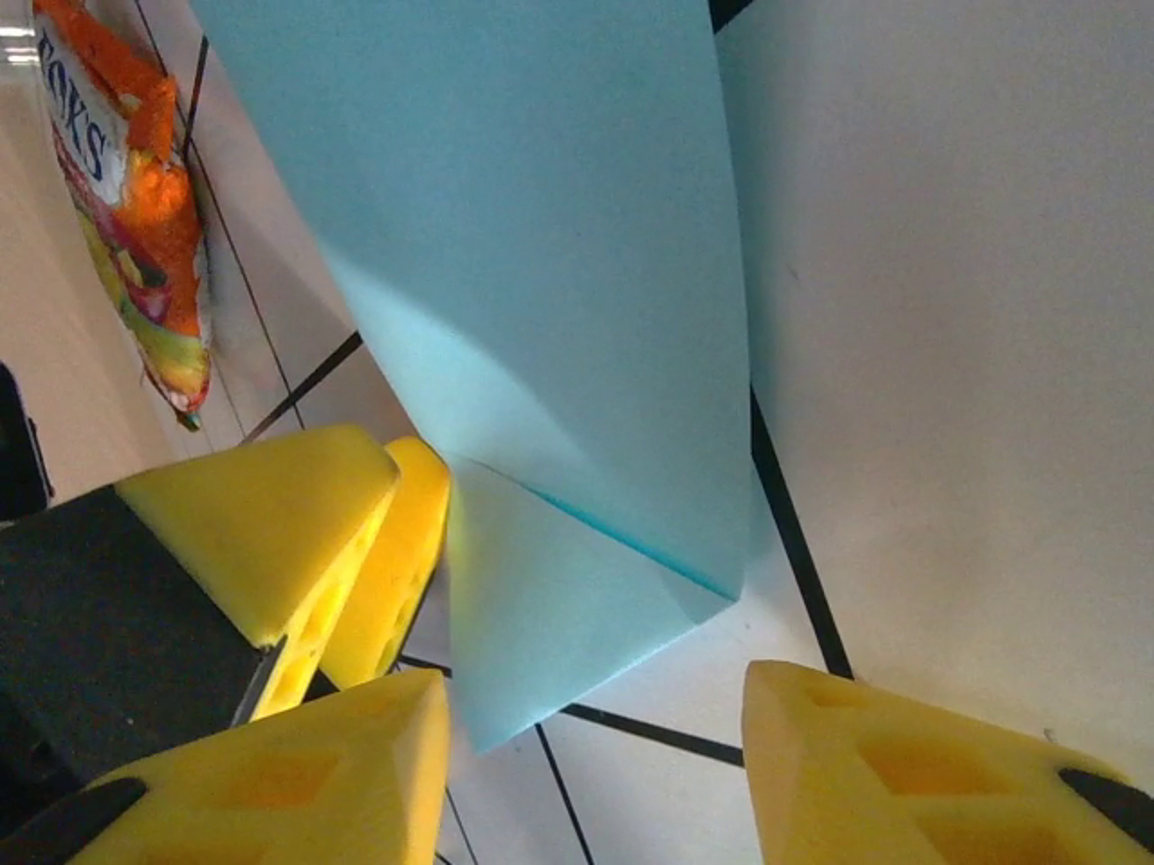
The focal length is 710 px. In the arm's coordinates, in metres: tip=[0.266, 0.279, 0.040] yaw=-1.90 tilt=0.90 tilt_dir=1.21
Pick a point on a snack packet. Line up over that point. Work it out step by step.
Snack packet: at (145, 235)
Where the gripper would land: (731, 616)
Gap right in the picture ≈ -0.245 m
Gap up in the picture ≈ 0.034 m
Picture right, in the arm's axes = (cos(yaw), sin(yaw)) = (cos(-1.90), sin(-1.90)) = (-0.323, -0.946)
Picture up, in the arm's axes = (-sin(yaw), cos(yaw)) = (0.946, -0.323)
Move = gap right · picture right + gap up · picture up = -0.245 · (-0.323, -0.946) + 0.034 · (0.946, -0.323) = (0.111, 0.221) m
New position = tip + move = (0.266, 0.279) + (0.111, 0.221) = (0.377, 0.500) m
Length of the move = √(0.111² + 0.221²) = 0.247 m
Lined up already (within 0.02 m)? 0.247 ≥ 0.02, so no
